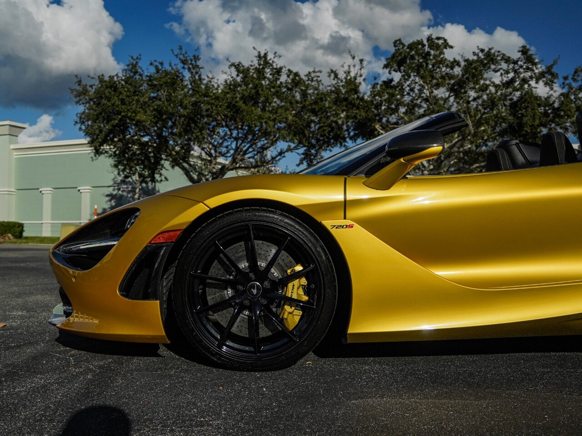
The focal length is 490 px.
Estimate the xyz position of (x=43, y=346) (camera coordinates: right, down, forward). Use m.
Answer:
(-1.36, 0.71, 2.71)

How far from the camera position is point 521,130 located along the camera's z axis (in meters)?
20.9

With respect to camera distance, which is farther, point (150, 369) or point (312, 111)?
point (312, 111)

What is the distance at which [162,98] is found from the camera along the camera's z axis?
19.9m

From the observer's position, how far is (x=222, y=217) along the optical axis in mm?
2246

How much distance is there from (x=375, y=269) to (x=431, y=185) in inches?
19.0

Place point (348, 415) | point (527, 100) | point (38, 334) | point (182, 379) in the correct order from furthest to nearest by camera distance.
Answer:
point (527, 100), point (38, 334), point (182, 379), point (348, 415)

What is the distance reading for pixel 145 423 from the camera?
167 cm

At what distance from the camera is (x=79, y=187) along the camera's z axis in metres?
31.1

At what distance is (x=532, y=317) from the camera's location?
7.40ft

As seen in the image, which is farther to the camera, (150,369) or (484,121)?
(484,121)

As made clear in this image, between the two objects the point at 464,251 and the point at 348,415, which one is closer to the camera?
the point at 348,415

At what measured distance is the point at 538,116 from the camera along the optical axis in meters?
20.4

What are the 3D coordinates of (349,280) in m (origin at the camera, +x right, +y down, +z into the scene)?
(0.26, 0.28, 2.19)

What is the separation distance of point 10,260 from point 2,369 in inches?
323

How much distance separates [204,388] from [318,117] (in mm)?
20722

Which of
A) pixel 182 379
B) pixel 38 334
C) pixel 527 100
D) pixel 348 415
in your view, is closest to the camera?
pixel 348 415

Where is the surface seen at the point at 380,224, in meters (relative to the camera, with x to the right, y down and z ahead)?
(0.41, 0.03, 2.22)

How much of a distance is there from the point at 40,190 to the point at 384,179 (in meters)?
34.2

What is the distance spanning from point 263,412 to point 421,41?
75.7 ft

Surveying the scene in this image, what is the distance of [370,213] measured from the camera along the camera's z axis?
2230 mm

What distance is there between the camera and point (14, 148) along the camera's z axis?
32.2 metres

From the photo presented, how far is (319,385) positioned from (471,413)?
599 mm
